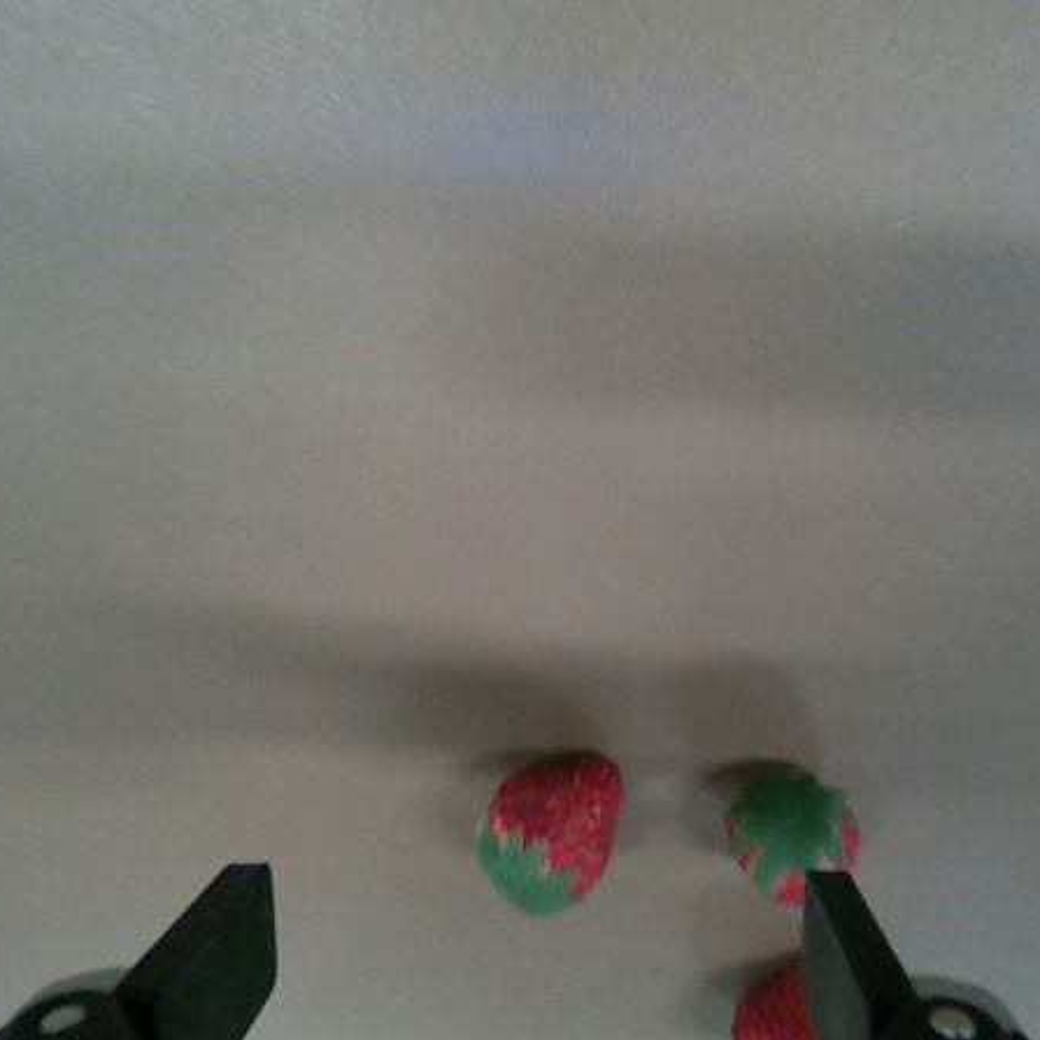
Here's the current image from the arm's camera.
I'm wondering whether the strawberry at pixel x=545, y=836 is less wide than 0.07 meters. Return a boolean.
Answer: true
